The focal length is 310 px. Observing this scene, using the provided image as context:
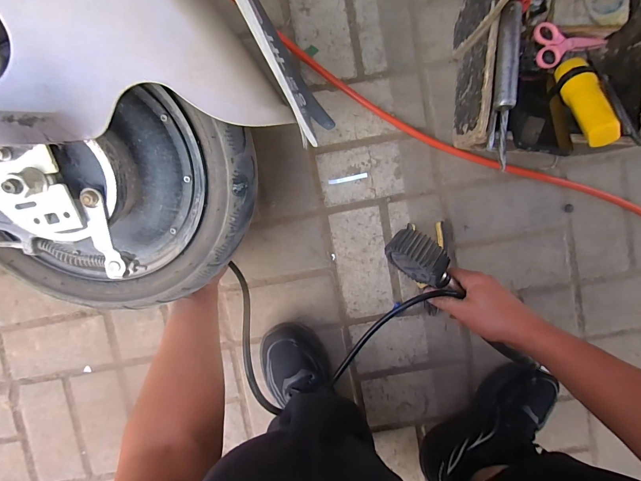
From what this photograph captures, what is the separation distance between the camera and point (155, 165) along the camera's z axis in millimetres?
337

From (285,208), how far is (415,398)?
1.310 feet

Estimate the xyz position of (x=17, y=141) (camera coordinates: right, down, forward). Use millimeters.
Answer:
(-219, -72, 224)

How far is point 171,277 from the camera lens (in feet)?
1.257

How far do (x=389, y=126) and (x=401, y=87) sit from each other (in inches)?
2.53

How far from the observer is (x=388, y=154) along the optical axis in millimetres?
498

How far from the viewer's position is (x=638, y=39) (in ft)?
1.295

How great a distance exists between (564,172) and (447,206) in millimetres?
196

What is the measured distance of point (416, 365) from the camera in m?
0.540

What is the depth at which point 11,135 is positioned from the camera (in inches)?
8.67

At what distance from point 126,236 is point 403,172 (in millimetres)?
404

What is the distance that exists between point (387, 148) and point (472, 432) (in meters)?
0.464

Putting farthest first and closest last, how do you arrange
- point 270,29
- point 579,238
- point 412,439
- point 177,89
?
point 412,439
point 579,238
point 270,29
point 177,89

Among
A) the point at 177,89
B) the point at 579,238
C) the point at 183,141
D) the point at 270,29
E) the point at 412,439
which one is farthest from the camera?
the point at 412,439

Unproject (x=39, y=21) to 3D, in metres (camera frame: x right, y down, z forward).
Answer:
(-0.229, -0.179, 0.248)

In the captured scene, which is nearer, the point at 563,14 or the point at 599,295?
the point at 563,14

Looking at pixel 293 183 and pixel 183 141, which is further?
pixel 293 183

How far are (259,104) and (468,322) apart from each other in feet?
1.086

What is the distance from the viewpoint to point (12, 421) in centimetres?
56.9

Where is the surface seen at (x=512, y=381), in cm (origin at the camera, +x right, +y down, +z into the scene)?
(30.2, 22.0, 49.1)

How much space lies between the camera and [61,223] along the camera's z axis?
304 millimetres

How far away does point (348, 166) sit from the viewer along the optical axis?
503 mm

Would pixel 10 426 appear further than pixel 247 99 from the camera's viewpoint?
Yes
